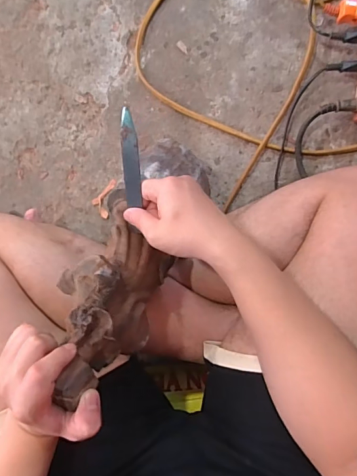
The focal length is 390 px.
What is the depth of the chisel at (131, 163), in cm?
40.0
